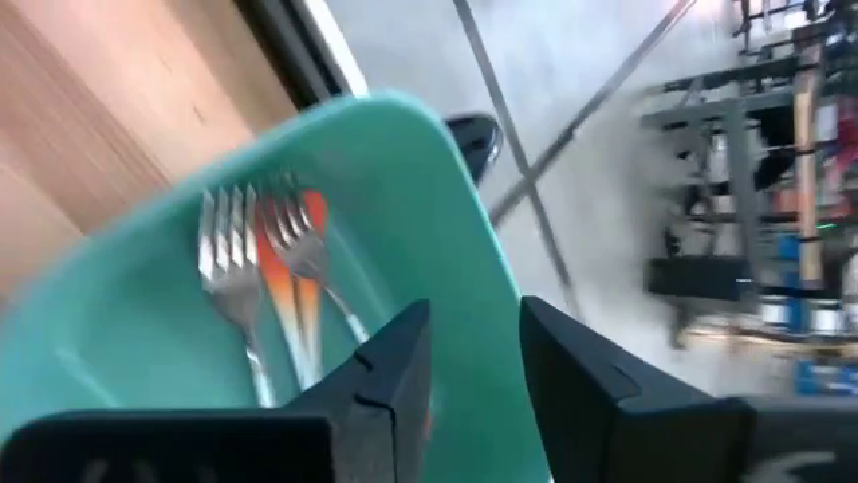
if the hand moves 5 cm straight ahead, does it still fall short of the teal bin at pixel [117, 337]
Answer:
No
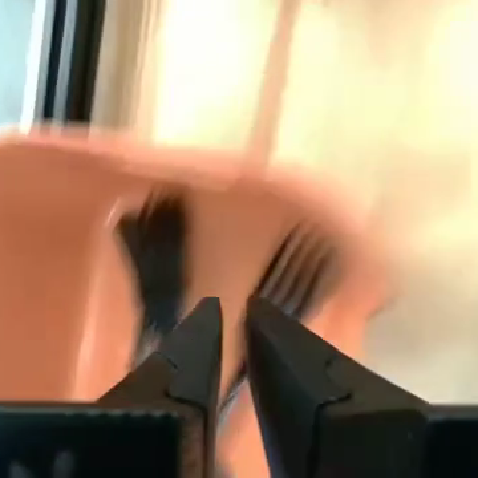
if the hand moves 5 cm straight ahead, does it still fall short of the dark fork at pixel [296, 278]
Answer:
Yes
